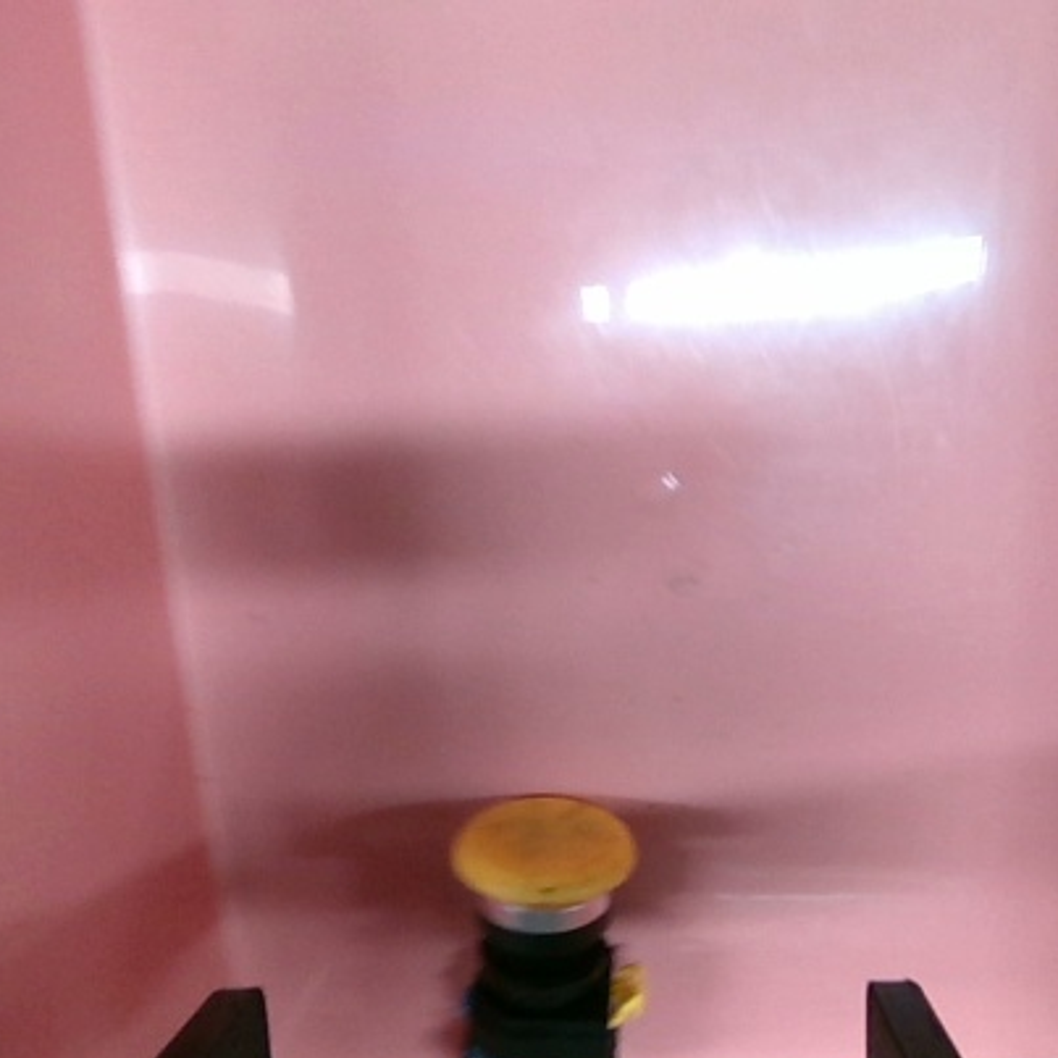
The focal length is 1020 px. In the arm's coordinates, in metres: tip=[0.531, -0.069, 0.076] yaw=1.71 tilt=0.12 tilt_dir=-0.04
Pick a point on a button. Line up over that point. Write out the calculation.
Button: pixel (544, 975)
Going straight down, the gripper lands at: (588, 857)
Offset right in the picture ≈ -0.010 m
Offset up in the picture ≈ -0.025 m
Picture right, in the arm's axes = (cos(yaw), sin(yaw)) = (cos(1.71), sin(1.71)) = (-0.139, 0.990)
Picture up, in the arm's axes = (-sin(yaw), cos(yaw)) = (-0.990, -0.139)
Move = offset right × picture right + offset up × picture up = -0.010 × (-0.139, 0.990) + (-0.025) × (-0.990, -0.139) = (0.026, -0.006) m
New position = tip + move = (0.531, -0.069) + (0.026, -0.006) = (0.557, -0.075) m
Distance to move = √(0.026² + (-0.006)²) = 0.027 m
Lined up before the move (within 0.02 m)? 0.027 ≥ 0.02, so no
